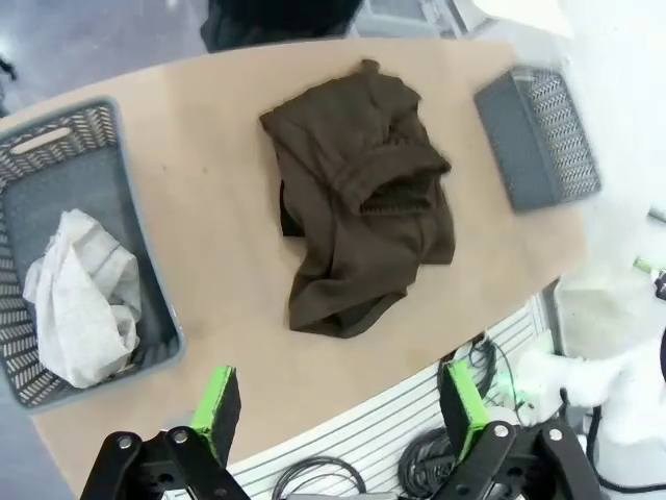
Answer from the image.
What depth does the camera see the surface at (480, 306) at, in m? 0.655 m
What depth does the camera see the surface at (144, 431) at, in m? 0.432 m
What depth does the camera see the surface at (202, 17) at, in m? 1.386 m
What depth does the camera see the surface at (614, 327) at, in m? 1.564 m
